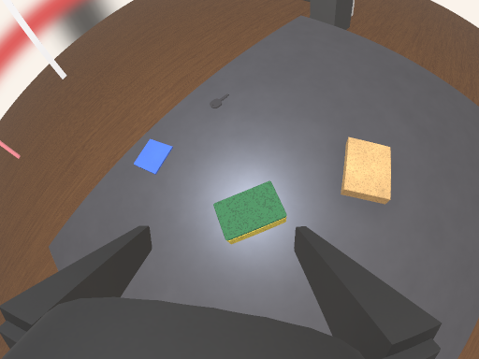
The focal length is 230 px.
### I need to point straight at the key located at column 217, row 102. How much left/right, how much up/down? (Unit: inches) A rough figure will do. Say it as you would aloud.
one inch left and six inches up

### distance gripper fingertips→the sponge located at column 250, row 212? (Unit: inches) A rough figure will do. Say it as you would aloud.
eight inches

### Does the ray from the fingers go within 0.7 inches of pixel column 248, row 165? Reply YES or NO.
NO

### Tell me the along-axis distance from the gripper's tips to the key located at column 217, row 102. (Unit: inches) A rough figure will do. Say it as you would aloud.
fifteen inches

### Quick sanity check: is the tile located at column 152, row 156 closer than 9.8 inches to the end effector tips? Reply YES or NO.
NO

